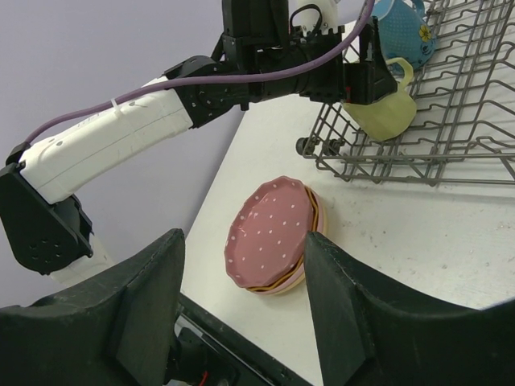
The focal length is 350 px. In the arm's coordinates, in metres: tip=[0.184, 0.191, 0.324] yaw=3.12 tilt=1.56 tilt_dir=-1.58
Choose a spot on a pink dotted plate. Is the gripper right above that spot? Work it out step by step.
Pink dotted plate: at (273, 223)
Spot straight below the gripper: (497, 362)
Error right in the picture ≈ -0.230 m
Error up in the picture ≈ 0.250 m
Picture right, in the arm's axes = (cos(yaw), sin(yaw)) = (cos(3.12), sin(3.12)) = (-1.000, 0.022)
Picture up, in the arm's axes = (-sin(yaw), cos(yaw)) = (-0.022, -1.000)
Move = error right × picture right + error up × picture up = -0.230 × (-1.000, 0.022) + 0.250 × (-0.022, -1.000) = (0.225, -0.255) m
Goal = tip + move = (0.184, 0.191) + (0.225, -0.255) = (0.409, -0.064) m
Length of the move = √(0.225² + (-0.255)²) = 0.340 m
Lined up (within 0.02 m)? 0.340 ≥ 0.02, so no
